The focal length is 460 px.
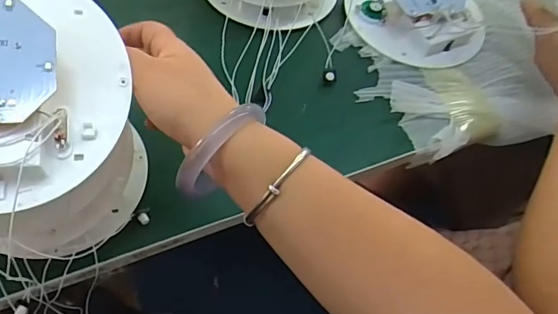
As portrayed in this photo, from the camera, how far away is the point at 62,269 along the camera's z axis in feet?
1.034

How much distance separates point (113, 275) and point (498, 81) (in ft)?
2.048

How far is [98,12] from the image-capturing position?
0.284 m

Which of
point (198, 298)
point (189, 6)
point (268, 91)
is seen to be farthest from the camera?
point (198, 298)

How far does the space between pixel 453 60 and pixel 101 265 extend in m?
0.394

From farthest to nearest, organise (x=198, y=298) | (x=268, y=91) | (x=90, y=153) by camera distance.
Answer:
1. (x=198, y=298)
2. (x=268, y=91)
3. (x=90, y=153)

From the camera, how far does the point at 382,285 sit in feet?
0.822

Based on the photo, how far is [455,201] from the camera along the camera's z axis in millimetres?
760

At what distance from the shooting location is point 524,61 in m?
0.524

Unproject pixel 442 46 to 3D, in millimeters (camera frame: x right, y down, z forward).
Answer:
(161, -109, 505)

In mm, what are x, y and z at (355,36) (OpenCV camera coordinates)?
(75, -122, 502)

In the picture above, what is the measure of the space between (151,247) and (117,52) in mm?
152

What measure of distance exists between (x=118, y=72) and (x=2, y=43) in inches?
2.55

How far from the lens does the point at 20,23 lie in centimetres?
24.2

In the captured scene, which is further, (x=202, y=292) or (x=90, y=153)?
(x=202, y=292)

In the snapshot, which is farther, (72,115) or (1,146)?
(72,115)

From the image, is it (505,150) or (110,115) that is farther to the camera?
(505,150)

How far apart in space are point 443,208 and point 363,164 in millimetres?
400

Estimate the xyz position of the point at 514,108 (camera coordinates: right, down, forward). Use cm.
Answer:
(22.1, -4.4, 48.4)

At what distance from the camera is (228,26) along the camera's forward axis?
467mm

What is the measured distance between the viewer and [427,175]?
2.620 feet

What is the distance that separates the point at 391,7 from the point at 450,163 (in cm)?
33.3

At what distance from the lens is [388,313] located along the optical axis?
25.0 centimetres
